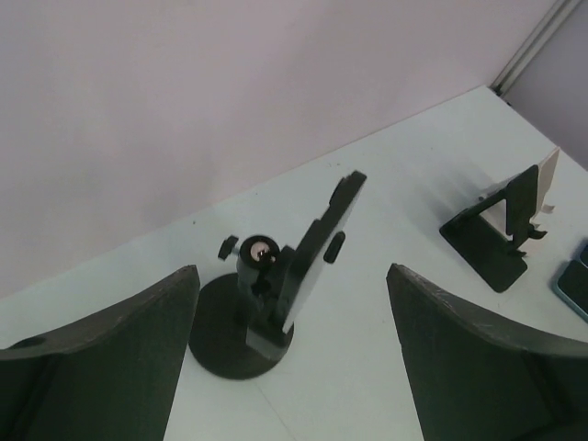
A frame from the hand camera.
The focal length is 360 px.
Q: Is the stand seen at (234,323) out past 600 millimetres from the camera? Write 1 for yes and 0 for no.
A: 0
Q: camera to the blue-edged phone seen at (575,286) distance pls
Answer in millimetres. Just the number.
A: 485
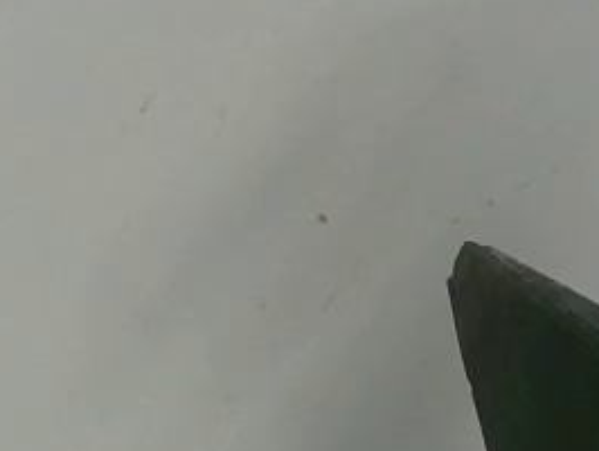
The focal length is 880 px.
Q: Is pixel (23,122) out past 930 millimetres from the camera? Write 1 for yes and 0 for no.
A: 0
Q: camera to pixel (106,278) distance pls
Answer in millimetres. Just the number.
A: 398
